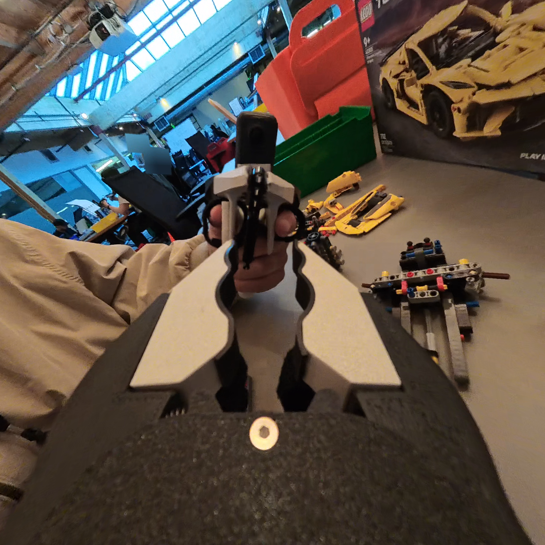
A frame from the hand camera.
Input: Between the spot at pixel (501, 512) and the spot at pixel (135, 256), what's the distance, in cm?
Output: Approximately 46.2 cm
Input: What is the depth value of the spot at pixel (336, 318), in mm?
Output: Approximately 83 mm
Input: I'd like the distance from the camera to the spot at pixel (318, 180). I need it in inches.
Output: Approximately 21.8 in
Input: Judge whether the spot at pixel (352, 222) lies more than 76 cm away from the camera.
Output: Nope
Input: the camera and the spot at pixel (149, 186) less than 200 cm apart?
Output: Yep
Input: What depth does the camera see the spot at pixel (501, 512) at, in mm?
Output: Approximately 44 mm
